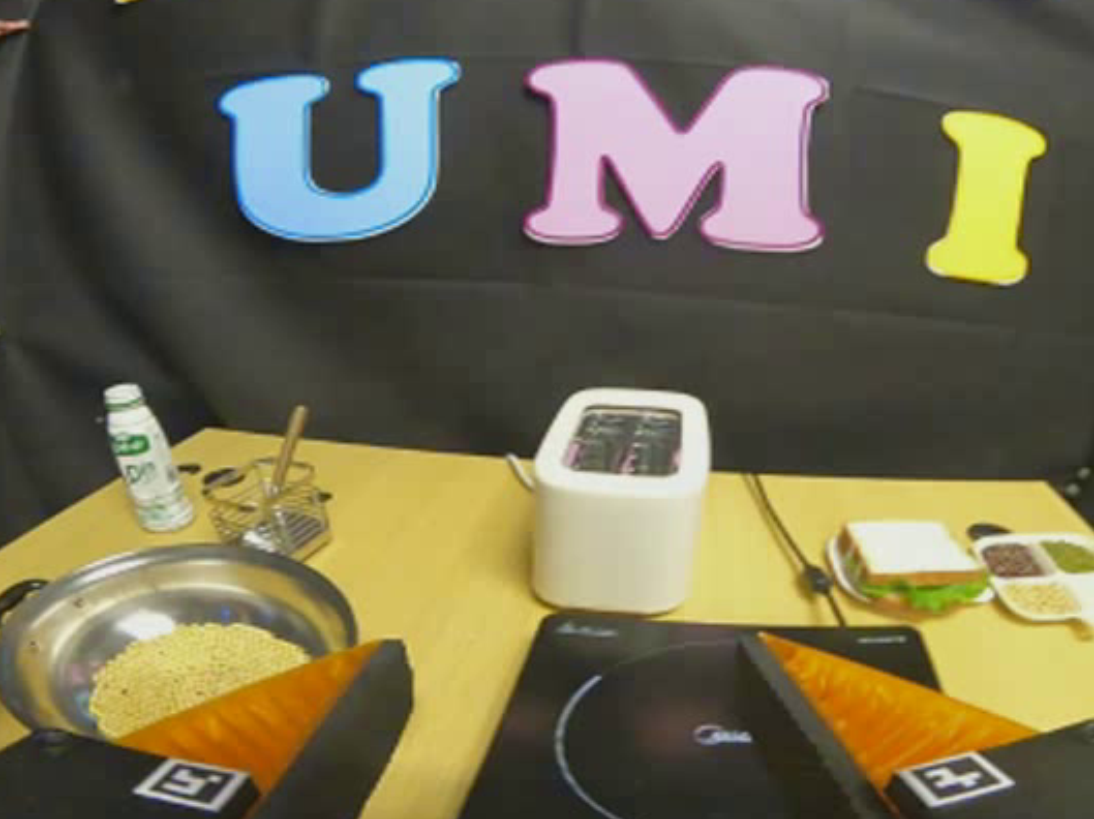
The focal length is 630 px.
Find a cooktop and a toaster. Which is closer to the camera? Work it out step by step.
Cooktop: pixel (652, 797), depth ≈ 26.3 cm
Toaster: pixel (621, 497), depth ≈ 41.2 cm
Depths: 26.3 < 41.2
Answer: cooktop
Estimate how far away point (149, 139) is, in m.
0.659
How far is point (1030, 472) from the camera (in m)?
0.785
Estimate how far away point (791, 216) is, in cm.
67.2
